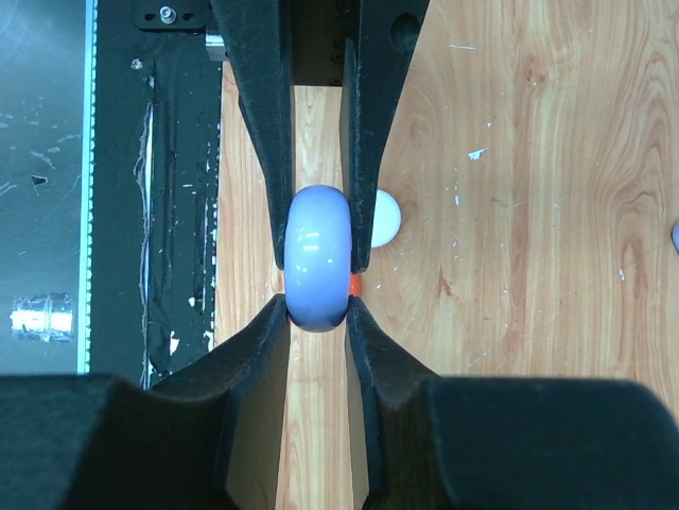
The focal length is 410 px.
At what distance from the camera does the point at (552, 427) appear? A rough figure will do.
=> 32 mm
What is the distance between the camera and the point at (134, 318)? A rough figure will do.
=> 376 mm
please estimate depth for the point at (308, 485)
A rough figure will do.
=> 369 mm
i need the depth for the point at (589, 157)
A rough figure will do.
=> 348 mm
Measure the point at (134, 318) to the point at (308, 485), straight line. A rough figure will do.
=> 218 mm
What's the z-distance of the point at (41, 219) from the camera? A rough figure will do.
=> 381 mm
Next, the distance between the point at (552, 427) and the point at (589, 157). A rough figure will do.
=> 385 mm
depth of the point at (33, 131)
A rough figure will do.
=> 380 mm
